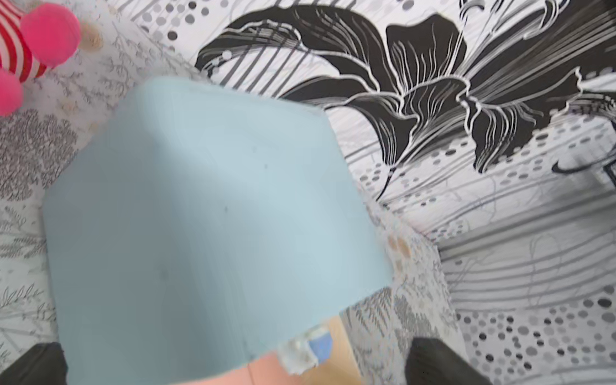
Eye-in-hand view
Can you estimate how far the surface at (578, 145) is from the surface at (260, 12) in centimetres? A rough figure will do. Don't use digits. fifty-five centimetres
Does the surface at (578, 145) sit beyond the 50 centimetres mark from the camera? yes
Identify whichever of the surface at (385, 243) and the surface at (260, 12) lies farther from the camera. the surface at (385, 243)
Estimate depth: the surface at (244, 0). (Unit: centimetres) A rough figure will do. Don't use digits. forty-one centimetres
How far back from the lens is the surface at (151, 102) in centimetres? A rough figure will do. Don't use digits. seventeen centimetres
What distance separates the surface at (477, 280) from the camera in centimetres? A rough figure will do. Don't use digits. eighty-seven centimetres
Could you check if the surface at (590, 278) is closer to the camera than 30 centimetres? no
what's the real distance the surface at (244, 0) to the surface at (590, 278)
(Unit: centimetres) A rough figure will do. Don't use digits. seventy-two centimetres
